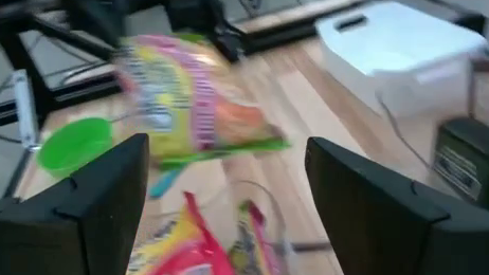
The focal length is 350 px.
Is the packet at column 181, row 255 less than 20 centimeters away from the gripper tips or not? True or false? True.
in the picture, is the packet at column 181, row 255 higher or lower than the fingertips Lower.
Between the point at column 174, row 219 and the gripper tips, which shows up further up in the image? The gripper tips.
